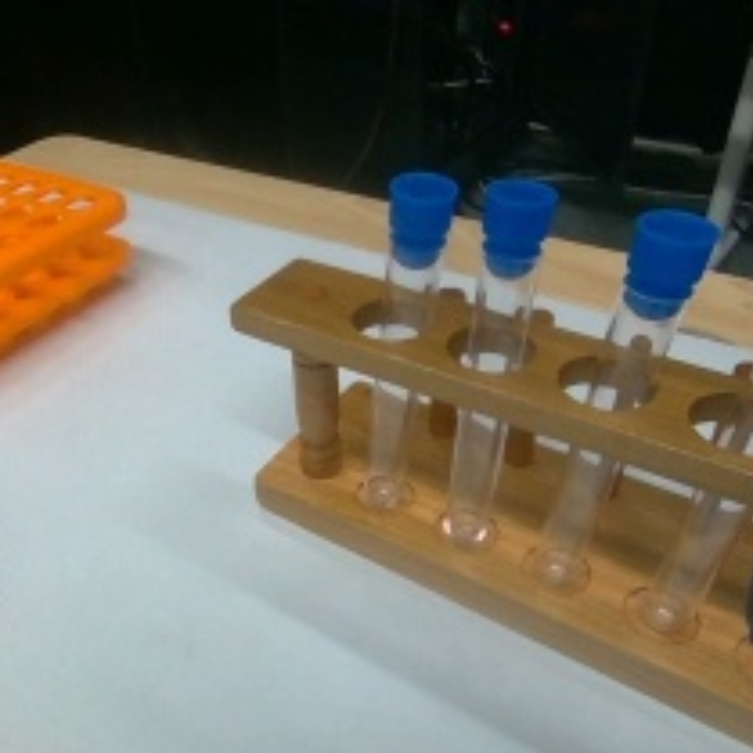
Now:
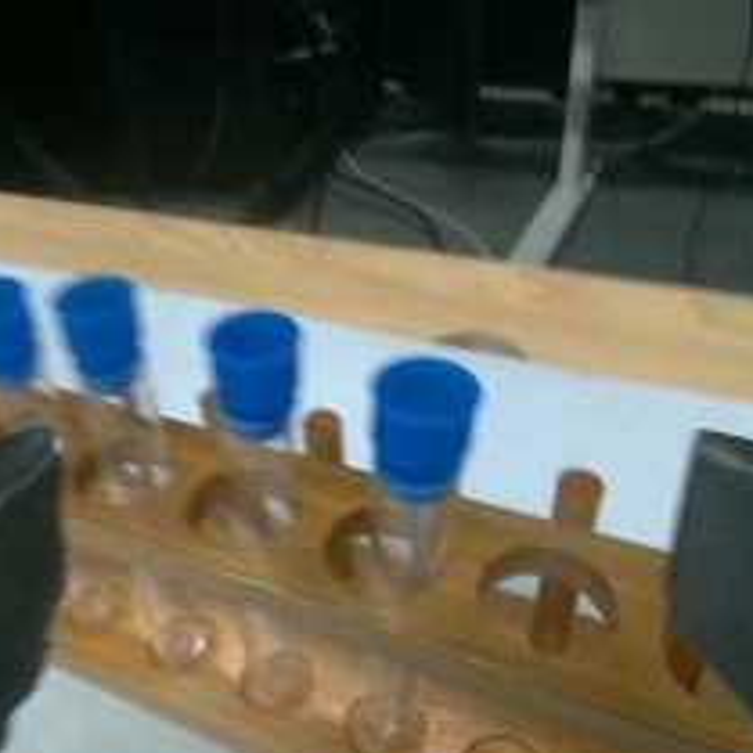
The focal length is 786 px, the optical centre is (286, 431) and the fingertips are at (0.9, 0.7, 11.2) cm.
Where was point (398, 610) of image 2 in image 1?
out of view
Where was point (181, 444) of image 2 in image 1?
[540, 336]
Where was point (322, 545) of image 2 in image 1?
[686, 415]
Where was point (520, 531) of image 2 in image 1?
out of view
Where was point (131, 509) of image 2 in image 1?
[506, 376]
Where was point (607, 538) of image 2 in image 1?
out of view
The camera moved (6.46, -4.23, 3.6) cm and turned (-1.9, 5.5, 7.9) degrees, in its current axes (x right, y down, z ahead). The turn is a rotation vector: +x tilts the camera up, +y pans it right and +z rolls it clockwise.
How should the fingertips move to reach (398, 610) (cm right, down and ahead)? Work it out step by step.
In image 1: out of view, so can't triangulate
Depth by eye ~ 13.7 cm
Right of the camera = (x - centre x) * depth / focal length = (398 - 286) * 13.7 / 786 = 2.0 cm
Down from the camera = (y - centre y) * depth / focal length = (610 - 431) * 13.7 / 786 = 3.1 cm
Offset = (right, down, depth) - fingertips = (2.0, 3.1, 13.7) - (0.9, 0.7, 11.2) = (1.1, 2.4, 2.5) cm
Is that point where the fingertips would close? no
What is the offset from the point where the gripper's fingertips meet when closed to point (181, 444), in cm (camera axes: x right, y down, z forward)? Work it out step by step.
In image 1: (540, 336)
Lens distortion: small
Corrected for the turn = (540, 336) rotated by (1.9, -5.5, -7.9) degrees = (443, 284)
Parallax in x = 443 - 181 = 262 px
Pixels from centre = 443 - 286 = 157 px
Depth = (focal length * move right - pixels from centre * move ahead) / parallax = (786 * 6.46 - 157 * 3.6) / 262 = (5077.56 - 565.2) / 262 = 4512.36 / 262 = 17.2 cm
Right of the camera = (x - centre x) * depth / focal length = (181 - 286) * 17.2 / 786 = -2.3 cm
Down from the camera = (y - centre y) * depth / focal length = (444 - 431) * 17.2 / 786 = 0.3 cm
Offset = (right, down, depth) - fingertips = (-2.3, 0.3, 17.2) - (0.9, 0.7, 11.2) = (-3.2, -0.4, 6.0) cm
Is that point where the fingertips would close? no
